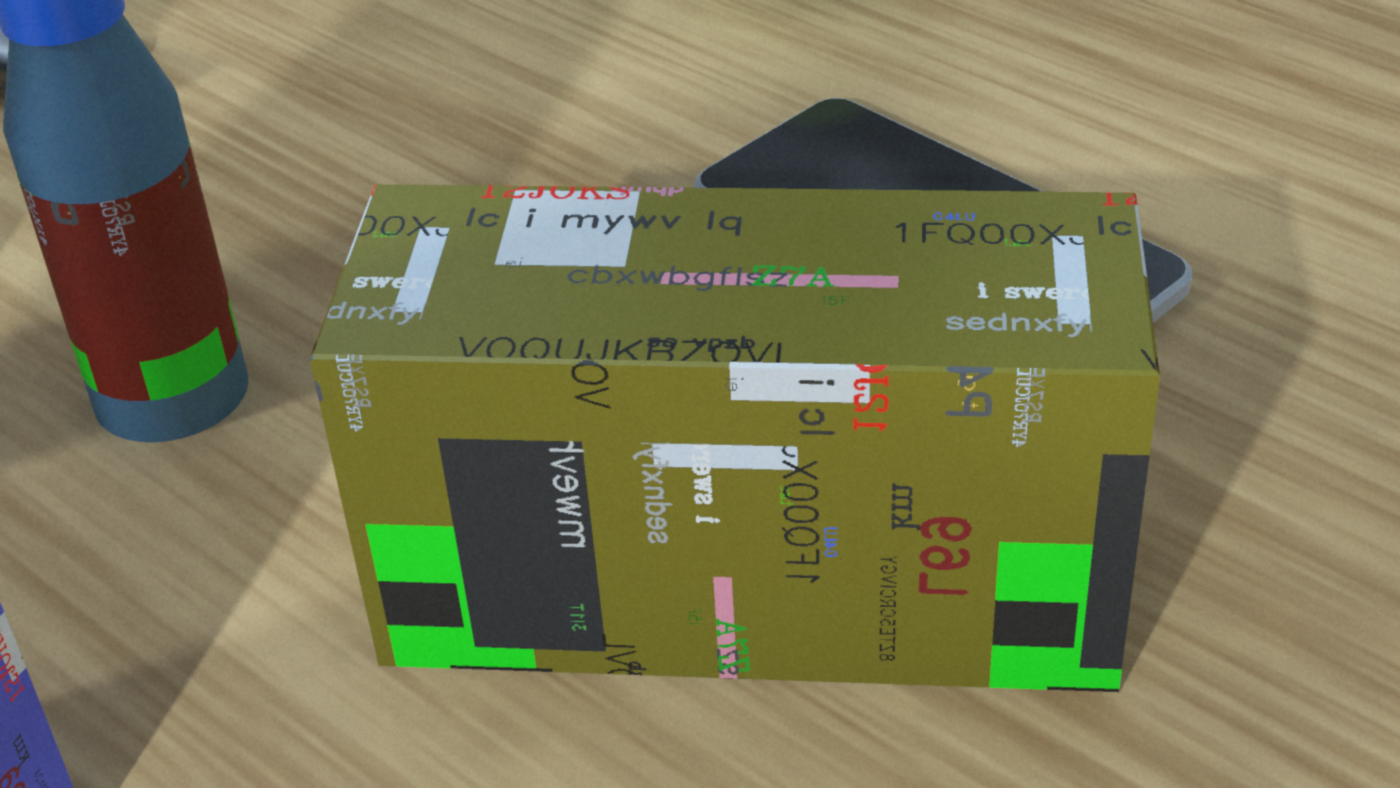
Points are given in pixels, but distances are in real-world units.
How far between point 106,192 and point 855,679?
22.0 centimetres

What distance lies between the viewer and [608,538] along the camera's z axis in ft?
1.464

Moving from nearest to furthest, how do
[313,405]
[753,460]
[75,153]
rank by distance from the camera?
[753,460], [75,153], [313,405]

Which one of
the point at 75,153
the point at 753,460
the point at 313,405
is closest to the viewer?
the point at 753,460

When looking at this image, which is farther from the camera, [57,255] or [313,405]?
[313,405]

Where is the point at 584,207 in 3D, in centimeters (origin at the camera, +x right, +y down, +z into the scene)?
(-2.6, -4.2, 45.6)

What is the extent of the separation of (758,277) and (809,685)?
0.336 ft

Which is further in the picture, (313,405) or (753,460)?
(313,405)

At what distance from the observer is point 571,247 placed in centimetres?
44.4

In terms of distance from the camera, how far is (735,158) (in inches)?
24.70

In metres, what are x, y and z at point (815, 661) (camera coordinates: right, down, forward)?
(0.027, 0.062, 0.466)

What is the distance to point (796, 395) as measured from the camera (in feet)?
1.359

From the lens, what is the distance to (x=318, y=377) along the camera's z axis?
42.3 cm

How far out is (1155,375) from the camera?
1.320 feet

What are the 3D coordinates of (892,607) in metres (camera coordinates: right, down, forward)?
(0.043, 0.048, 0.452)

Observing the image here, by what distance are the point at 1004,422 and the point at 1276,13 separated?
1.122ft

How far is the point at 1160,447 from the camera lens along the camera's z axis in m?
0.528

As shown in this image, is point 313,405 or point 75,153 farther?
point 313,405

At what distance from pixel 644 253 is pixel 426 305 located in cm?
4.9

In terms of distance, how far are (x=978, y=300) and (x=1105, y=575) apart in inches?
2.72

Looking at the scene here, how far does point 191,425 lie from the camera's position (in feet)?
1.801

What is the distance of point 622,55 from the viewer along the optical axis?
2.279 feet

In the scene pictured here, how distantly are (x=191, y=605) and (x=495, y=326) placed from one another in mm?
132
